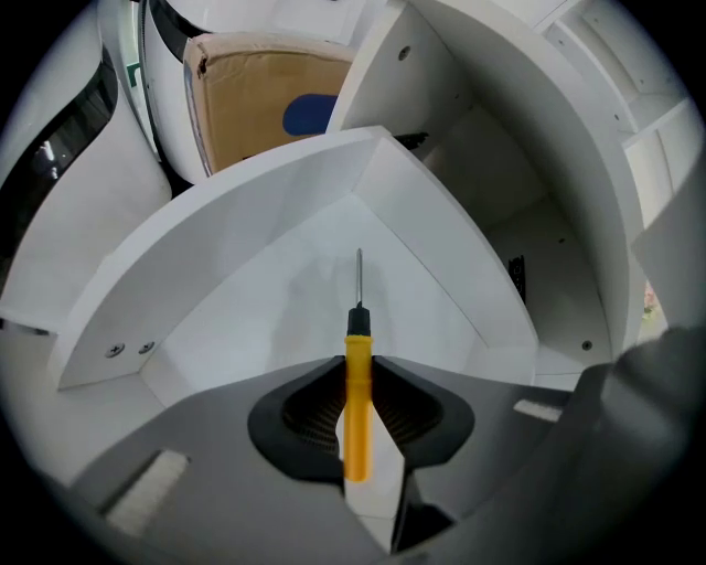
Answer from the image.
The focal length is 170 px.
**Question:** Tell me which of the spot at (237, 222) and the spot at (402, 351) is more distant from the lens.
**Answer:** the spot at (402, 351)

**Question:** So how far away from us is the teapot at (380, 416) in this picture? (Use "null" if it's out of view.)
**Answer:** null

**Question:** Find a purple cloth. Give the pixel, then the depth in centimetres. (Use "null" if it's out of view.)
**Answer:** null

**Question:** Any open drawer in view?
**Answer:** yes

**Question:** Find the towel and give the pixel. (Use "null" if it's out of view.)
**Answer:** null

